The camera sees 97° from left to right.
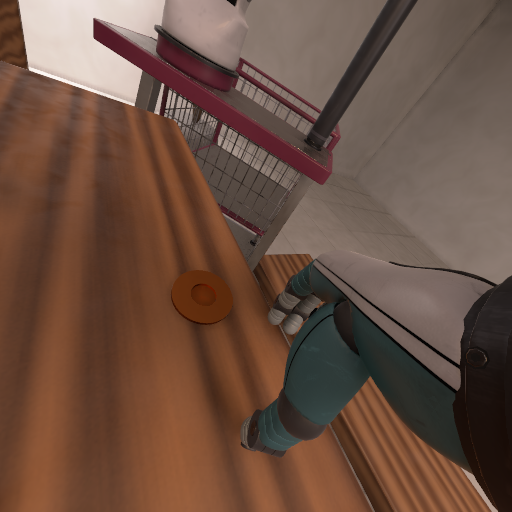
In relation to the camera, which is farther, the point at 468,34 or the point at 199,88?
the point at 468,34

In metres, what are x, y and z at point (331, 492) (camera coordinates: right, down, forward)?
(0.050, 0.155, 0.147)

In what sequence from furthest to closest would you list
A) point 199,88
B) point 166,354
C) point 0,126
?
point 199,88 → point 0,126 → point 166,354

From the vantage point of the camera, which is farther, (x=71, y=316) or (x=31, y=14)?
(x=31, y=14)

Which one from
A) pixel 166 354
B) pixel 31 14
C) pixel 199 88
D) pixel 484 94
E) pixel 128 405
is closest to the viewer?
pixel 128 405

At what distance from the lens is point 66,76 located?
2.028 m

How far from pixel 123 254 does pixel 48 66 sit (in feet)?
9.619

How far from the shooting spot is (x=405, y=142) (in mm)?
4153

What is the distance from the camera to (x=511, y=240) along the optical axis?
3.136m

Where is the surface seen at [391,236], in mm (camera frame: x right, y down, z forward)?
(2050, -295, 3377)

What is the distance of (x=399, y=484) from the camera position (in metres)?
0.491

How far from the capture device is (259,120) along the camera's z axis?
1.465ft

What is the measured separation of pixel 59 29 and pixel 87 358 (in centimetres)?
294.8

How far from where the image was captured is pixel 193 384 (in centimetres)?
15.3

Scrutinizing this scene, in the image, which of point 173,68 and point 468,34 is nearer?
point 173,68

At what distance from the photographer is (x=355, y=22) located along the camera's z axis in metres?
2.650

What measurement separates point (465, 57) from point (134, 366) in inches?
223.91

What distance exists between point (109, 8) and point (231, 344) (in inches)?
115.49

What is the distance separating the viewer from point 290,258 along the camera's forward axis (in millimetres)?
895

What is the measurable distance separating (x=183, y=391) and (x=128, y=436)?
3.5cm

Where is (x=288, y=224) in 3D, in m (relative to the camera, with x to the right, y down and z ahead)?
(0.307, -0.297, 2.108)

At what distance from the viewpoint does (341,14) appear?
253.2 centimetres

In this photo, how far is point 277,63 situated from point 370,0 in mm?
1231
